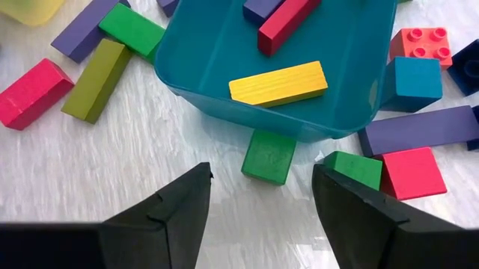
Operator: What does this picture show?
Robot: A black gripper is reaching toward a green block on a pale surface, with a teal container holding a few blocks and more colorful blocks scattered around it.
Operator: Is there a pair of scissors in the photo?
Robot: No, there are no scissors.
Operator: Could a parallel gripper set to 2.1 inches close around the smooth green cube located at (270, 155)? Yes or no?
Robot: Yes.
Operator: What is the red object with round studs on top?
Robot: A toy building brick.
